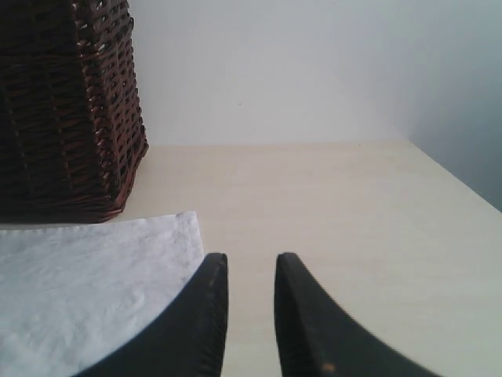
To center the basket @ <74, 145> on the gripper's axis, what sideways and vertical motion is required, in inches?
Shift 7.4 in left and 1.9 in down.
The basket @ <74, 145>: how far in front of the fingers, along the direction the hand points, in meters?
Roughly 0.310 m ahead of the tips.
